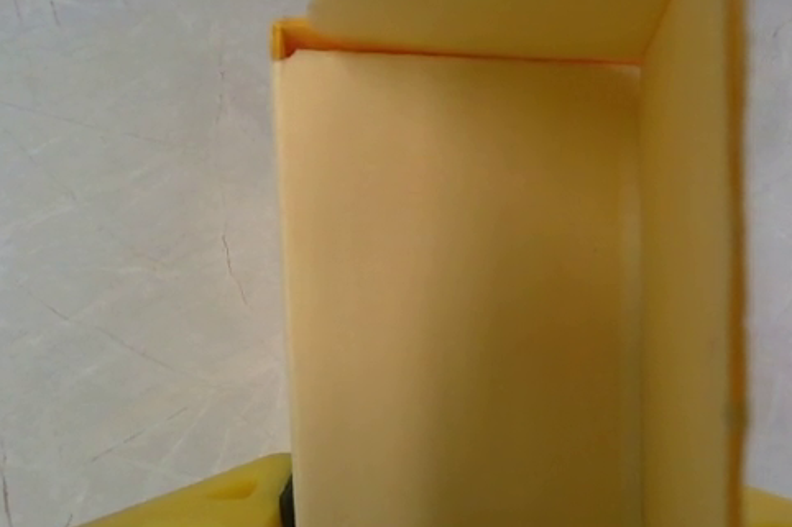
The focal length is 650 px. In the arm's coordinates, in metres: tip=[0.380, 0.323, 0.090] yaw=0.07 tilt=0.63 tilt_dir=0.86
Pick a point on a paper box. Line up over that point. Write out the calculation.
Paper box: pixel (480, 281)
Where the gripper would land: (466, 493)
Error right in the image ≈ -0.011 m (measured in the arm's xy plane; from this camera angle, the point appears right of the landing spot)
Error up in the image ≈ 0.032 m
Image right, in the arm's axes = (cos(yaw), sin(yaw)) = (cos(0.07), sin(0.07)) = (0.998, 0.070)
Image up, in the arm's axes = (-sin(yaw), cos(yaw)) = (-0.070, 0.998)
Move = error right × image right + error up × image up = -0.011 × (0.998, 0.070) + 0.032 × (-0.070, 0.998) = (-0.013, 0.031) m
Target = tip + move = (0.380, 0.323) + (-0.013, 0.031) = (0.367, 0.354) m
Length of the move = √((-0.013)² + 0.031²) = 0.034 m
Lined up before the move (within 0.02 m)? 0.034 ≥ 0.02, so no
